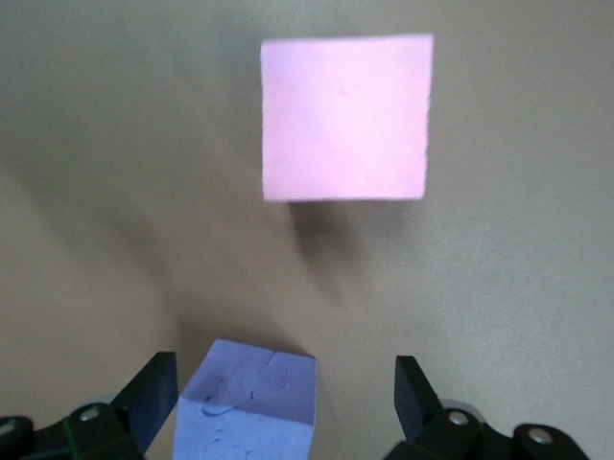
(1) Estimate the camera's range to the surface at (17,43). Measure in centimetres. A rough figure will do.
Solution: 20 cm
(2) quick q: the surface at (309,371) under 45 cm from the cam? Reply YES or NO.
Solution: YES
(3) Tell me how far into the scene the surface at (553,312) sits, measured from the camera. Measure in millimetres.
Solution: 205 mm
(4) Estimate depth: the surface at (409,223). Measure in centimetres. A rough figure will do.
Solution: 20 cm
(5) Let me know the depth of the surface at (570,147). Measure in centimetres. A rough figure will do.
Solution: 19 cm
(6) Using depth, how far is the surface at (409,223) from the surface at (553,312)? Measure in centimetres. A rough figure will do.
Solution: 9 cm
